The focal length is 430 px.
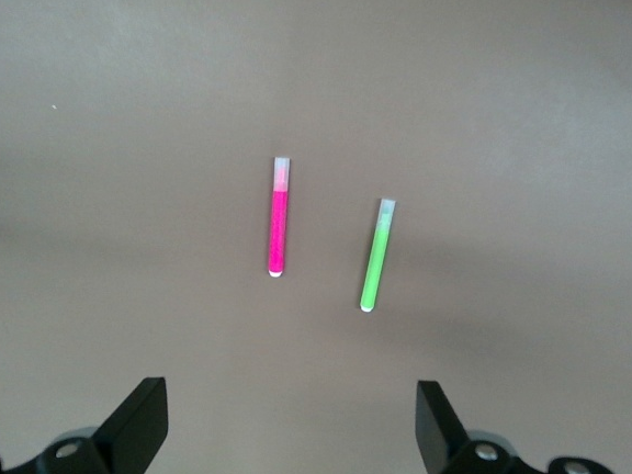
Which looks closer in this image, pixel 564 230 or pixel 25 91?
pixel 25 91

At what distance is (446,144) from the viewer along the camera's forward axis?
0.456 meters

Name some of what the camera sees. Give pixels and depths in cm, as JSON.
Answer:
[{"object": "green pen", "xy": [377, 256], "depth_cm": 47.3}, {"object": "magenta-pink pen", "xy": [279, 216], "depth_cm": 46.5}]

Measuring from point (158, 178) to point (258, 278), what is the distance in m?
0.154

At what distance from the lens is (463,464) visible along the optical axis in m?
0.100

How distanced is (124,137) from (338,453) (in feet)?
1.506

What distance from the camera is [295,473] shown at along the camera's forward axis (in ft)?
1.811

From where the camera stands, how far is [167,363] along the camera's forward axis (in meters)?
0.511

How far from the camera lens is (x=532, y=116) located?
451mm

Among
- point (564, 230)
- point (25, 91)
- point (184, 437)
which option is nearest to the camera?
point (25, 91)

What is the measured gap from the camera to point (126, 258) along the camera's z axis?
0.479 metres

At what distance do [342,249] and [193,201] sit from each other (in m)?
0.173

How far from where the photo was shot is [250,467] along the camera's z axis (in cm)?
54.8

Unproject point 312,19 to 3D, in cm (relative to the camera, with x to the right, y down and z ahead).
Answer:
(-0.4, -21.9, 42.4)

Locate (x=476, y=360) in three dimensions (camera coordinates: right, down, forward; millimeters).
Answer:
(198, 152, 518)

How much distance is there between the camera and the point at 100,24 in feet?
1.385

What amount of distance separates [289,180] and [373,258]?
12.7cm

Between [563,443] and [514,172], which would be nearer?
[514,172]
